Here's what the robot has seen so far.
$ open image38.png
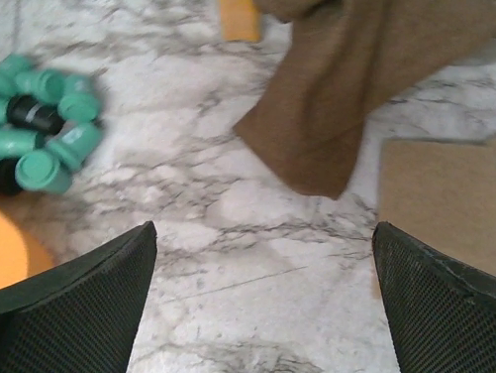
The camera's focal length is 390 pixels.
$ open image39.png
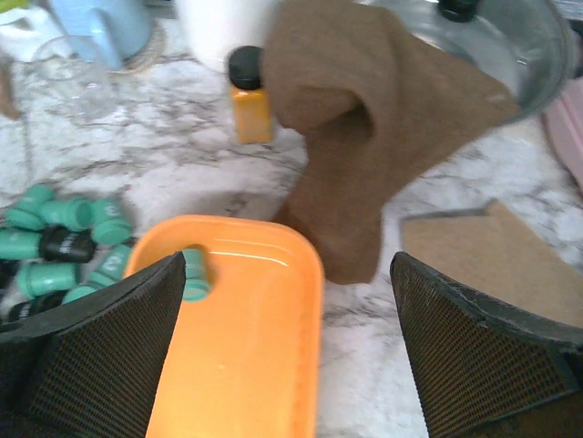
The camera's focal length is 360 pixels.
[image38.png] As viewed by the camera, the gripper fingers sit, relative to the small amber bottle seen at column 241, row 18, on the right.
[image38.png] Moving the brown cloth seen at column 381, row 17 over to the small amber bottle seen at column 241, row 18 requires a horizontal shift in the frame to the left.
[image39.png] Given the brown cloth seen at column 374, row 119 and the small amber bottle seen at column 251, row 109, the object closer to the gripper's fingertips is the brown cloth.
